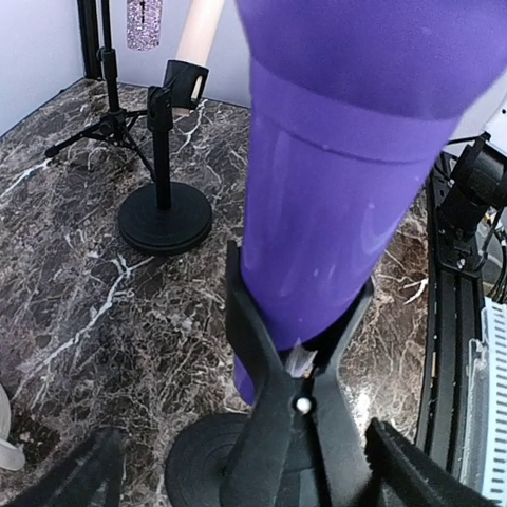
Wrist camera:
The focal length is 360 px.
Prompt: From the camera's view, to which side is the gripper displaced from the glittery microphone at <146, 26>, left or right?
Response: right

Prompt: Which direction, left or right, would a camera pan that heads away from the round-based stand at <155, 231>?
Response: right

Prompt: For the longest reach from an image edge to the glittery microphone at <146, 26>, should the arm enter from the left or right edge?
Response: right

